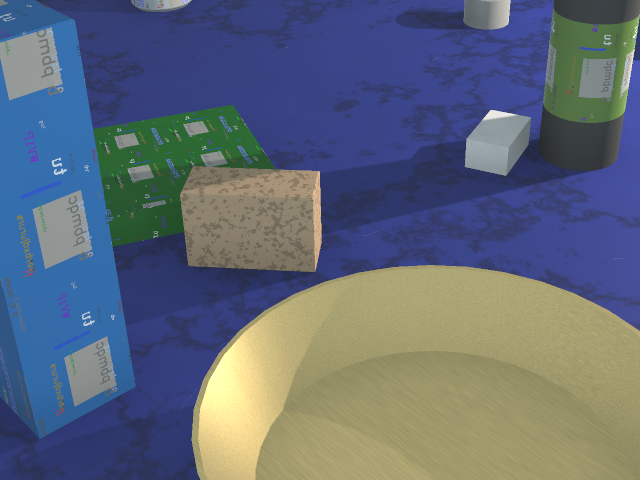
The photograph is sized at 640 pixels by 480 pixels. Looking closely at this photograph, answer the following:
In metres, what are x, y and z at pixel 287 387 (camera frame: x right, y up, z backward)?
(-0.018, -0.080, -0.540)

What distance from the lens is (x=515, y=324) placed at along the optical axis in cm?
56.0

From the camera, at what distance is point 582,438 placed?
20.13 inches

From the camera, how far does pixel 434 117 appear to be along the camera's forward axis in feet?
2.726

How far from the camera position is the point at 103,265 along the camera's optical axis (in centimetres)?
50.7

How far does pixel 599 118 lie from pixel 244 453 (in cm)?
38.5

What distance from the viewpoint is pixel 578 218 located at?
694 mm

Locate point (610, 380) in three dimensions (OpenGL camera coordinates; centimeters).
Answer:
(15.2, -7.3, -52.3)

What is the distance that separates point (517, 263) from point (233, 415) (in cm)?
23.9

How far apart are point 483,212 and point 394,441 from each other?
0.787 feet

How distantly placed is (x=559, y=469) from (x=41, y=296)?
269 millimetres

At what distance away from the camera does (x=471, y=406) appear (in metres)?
0.533

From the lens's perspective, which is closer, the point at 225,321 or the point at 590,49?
the point at 225,321

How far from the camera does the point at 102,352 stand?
531 millimetres

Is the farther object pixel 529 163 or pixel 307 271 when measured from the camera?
pixel 529 163

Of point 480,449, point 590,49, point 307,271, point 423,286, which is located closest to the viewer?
point 480,449

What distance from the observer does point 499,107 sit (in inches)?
33.21
